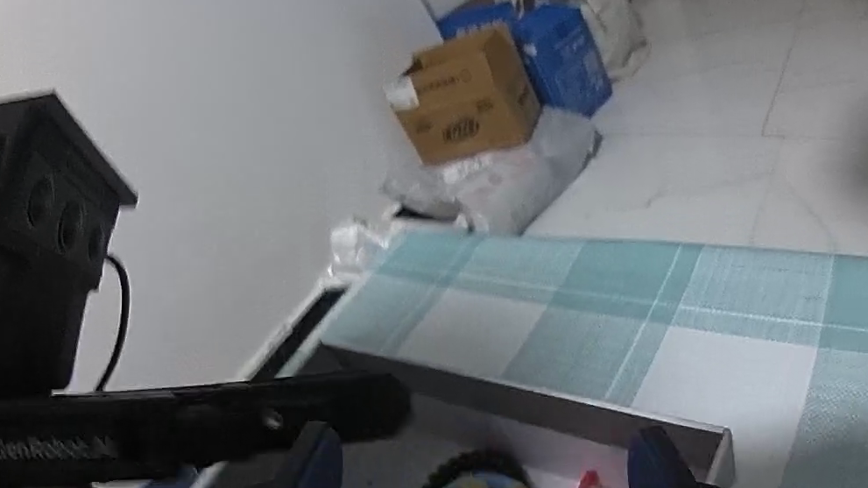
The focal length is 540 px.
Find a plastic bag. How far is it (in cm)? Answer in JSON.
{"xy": [497, 191], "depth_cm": 103.9}
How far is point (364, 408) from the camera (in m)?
0.139
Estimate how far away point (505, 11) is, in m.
1.124
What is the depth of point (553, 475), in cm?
20.2
